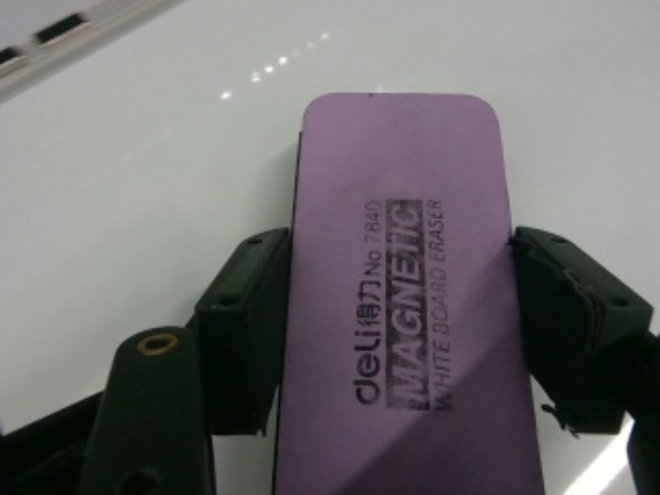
How far back from the lens is the purple magnetic whiteboard eraser at 401,207?
(A) 0.020 m (B) 0.043 m (C) 0.091 m (D) 0.194 m
=> C
Which is nearer to us in this shot, the spot at pixel 425,95 or the spot at pixel 71,172?
(A) the spot at pixel 425,95 (B) the spot at pixel 71,172
=> A
How far is the spot at pixel 44,238 from where the picture was taken?
(A) 0.438 m (B) 0.136 m (C) 0.244 m
=> B
Estimate how far from the lens the spot at pixel 95,254 is.
(A) 0.079 m (B) 0.133 m
=> B
